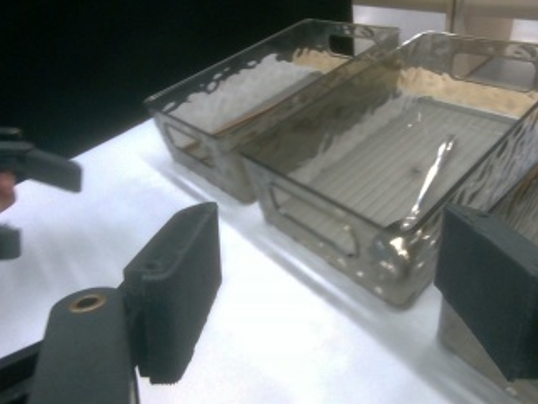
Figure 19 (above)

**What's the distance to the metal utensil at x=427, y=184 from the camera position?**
It's about 315mm away.

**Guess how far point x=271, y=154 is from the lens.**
About 307mm from the camera.

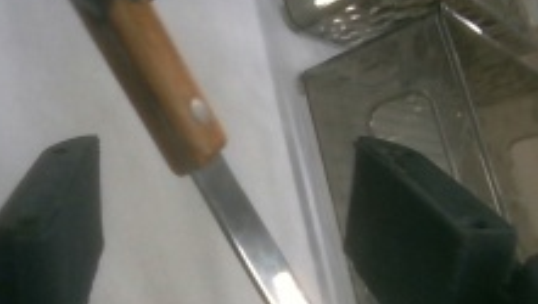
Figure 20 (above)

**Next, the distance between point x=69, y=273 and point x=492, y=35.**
370mm

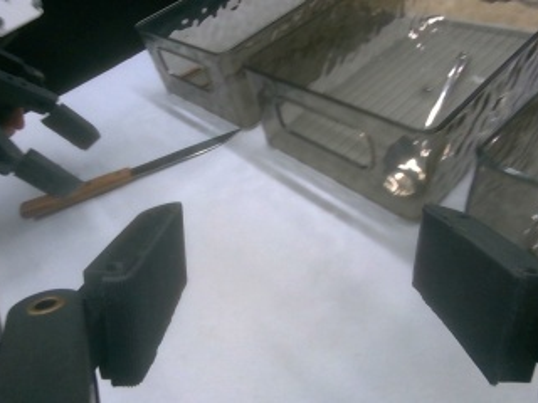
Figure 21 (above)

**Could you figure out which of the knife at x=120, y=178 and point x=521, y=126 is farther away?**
The knife at x=120, y=178, by depth.

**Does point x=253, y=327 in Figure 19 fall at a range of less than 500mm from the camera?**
Yes

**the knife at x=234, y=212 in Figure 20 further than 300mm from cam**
No

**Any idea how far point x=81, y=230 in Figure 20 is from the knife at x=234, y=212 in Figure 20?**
I get 37mm.

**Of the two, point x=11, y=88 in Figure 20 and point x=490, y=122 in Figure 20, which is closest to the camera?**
Point x=11, y=88 in Figure 20 is nearer.

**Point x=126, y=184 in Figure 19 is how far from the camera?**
430mm from the camera.

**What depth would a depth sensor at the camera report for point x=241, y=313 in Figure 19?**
That's 266mm.

